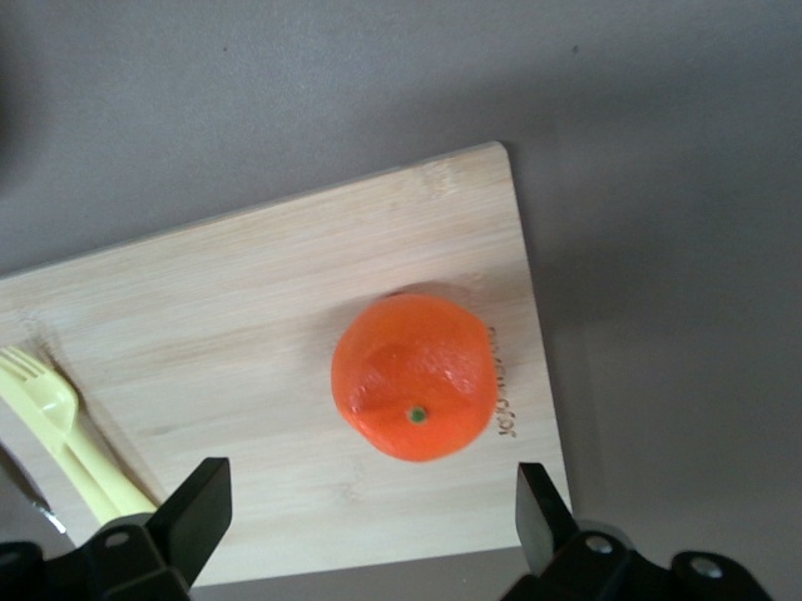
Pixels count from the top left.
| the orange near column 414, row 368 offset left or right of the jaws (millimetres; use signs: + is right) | 14 |
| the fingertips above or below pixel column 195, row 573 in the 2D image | above |
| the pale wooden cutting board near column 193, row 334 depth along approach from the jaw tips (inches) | 3.7 |
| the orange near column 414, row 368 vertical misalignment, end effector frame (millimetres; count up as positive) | 35 |
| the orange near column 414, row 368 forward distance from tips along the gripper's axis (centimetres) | 3.2 |
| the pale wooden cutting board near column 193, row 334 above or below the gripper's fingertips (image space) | above |
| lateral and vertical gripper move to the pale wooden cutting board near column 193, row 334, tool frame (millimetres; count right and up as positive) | (-101, 39) |
